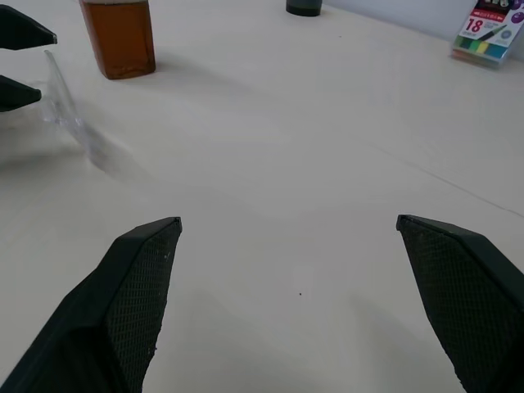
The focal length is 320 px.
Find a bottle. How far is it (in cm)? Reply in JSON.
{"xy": [119, 24], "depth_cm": 29.8}
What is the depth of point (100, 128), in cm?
25.8
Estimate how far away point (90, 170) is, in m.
0.22
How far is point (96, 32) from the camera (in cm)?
29.2
